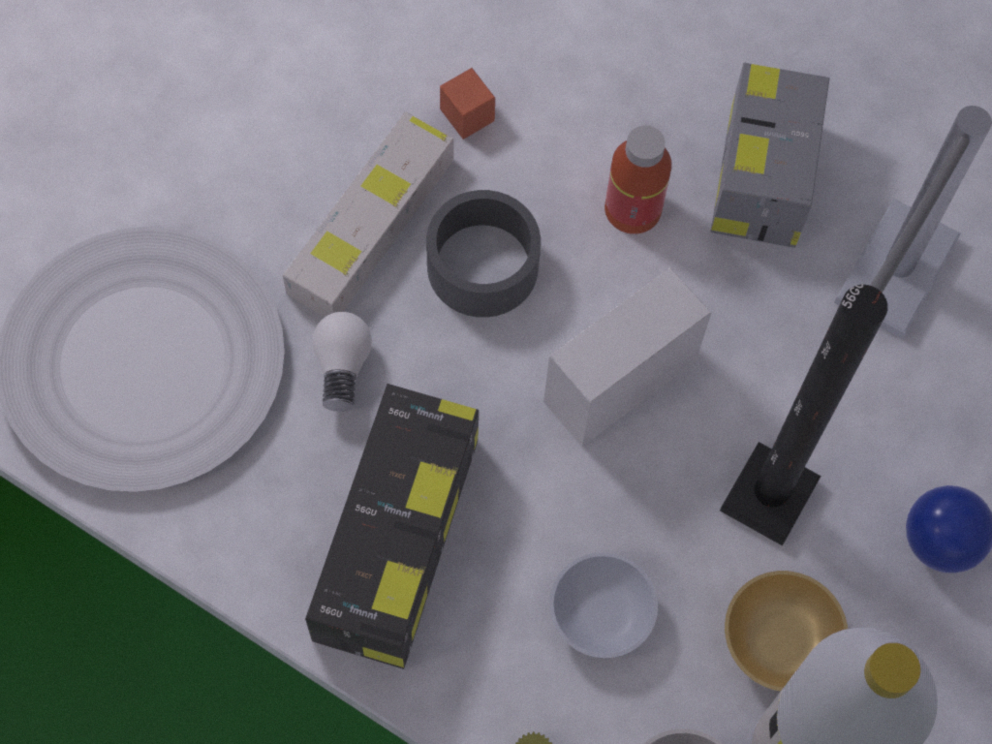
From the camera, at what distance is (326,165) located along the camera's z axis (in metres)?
1.545

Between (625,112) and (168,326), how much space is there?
1.404 ft

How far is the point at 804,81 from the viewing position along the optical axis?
1497mm

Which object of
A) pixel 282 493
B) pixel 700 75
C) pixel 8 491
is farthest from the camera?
pixel 8 491

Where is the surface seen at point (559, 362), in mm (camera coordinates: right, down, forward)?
(48, -7, 1376)

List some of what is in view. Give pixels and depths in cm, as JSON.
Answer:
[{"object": "block", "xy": [467, 103], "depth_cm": 152.4}, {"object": "box", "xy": [770, 155], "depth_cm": 147.0}]

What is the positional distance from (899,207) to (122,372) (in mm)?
651

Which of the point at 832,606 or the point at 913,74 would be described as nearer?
the point at 832,606

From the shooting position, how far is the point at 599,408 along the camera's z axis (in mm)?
1394

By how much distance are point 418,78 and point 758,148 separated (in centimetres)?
30.6

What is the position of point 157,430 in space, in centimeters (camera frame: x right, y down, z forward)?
(-26.7, 4.6, 144.8)

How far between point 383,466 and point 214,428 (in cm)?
15.6

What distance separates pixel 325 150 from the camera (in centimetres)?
155.0

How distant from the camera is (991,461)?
57.37 inches

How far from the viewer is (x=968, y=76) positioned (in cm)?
159.1

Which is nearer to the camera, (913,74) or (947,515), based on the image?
(947,515)

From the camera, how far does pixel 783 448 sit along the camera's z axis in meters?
1.315

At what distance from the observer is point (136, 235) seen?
149.9 cm
